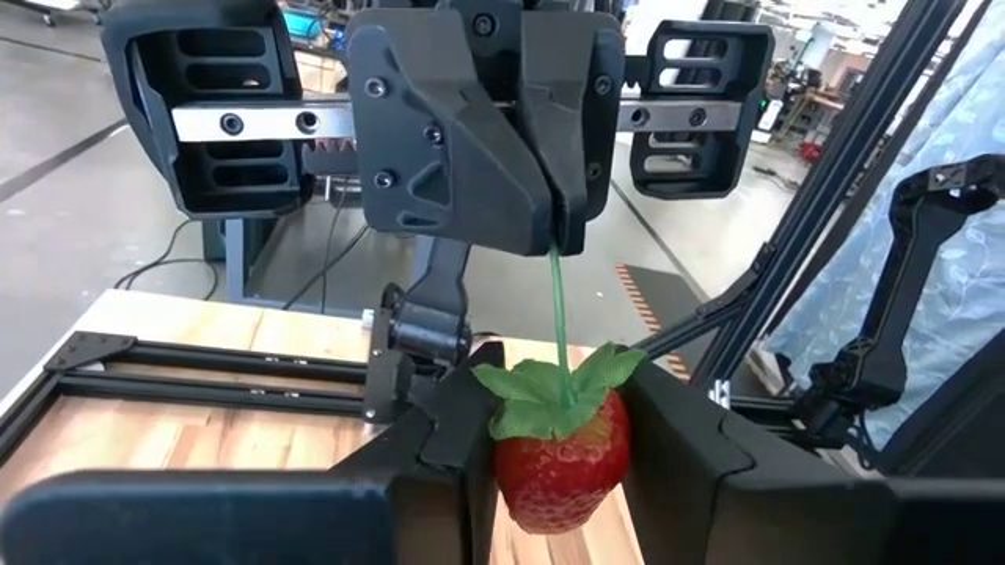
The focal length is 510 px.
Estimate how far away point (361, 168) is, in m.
0.140
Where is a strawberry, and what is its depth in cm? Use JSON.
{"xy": [559, 430], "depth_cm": 8.2}
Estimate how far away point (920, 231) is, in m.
0.617
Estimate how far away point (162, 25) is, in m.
0.124
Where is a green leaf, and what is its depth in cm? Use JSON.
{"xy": [528, 383], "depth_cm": 9.0}
